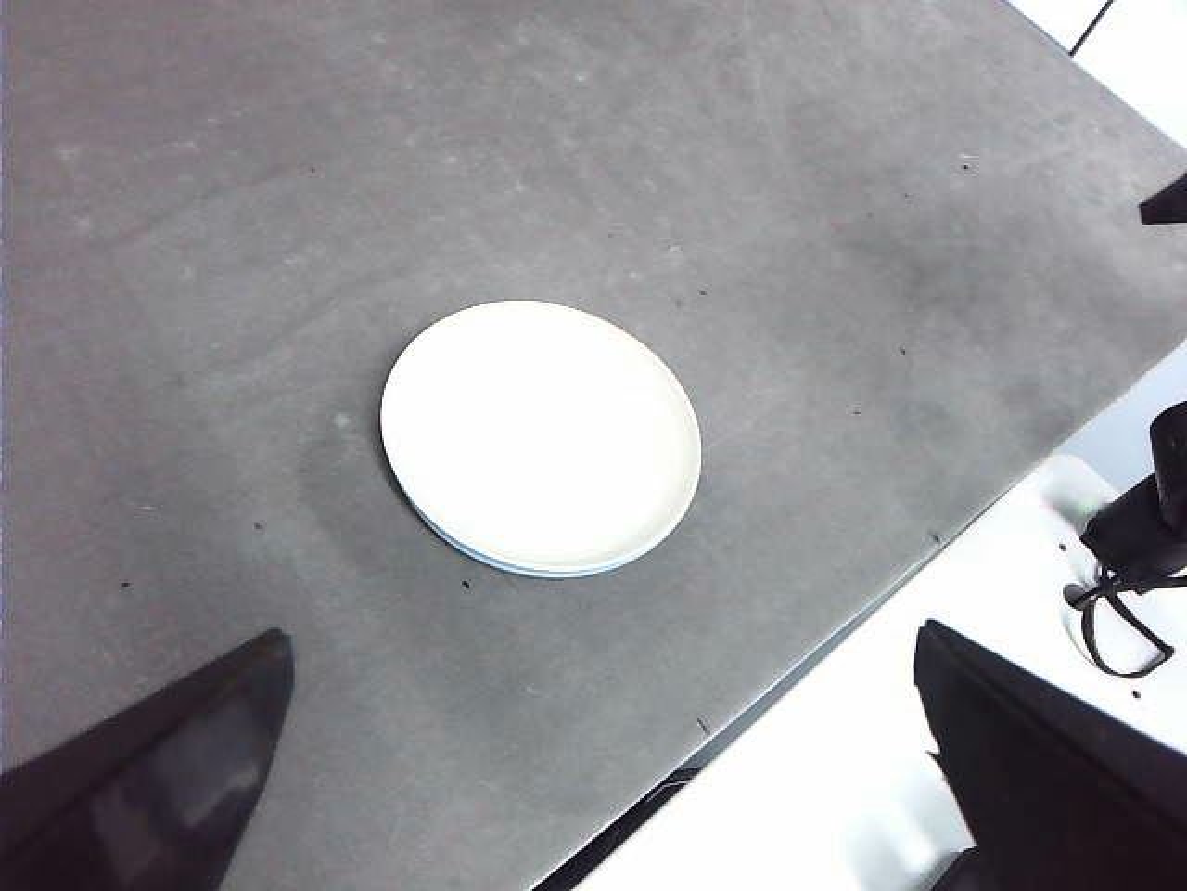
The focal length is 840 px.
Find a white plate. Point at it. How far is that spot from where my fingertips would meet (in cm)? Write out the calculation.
Where the fingertips would meet: pixel (614, 648), depth ≈ 12.3 cm
White plate: pixel (542, 437), depth ≈ 54.3 cm
Ahead = object depth − fingertip depth = 54.3 − 12.3 = 42.0 cm
Right of the fingertips ≈ -4.3 cm
Down from the fingertips ≈ -3.6 cm
Distance = √(ahead² + right² + down²) = √(42.0² + (-4.3)² + (-3.6)²) = 42.4 cm
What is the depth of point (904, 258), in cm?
71.9
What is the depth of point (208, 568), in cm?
47.0
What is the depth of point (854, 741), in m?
0.49
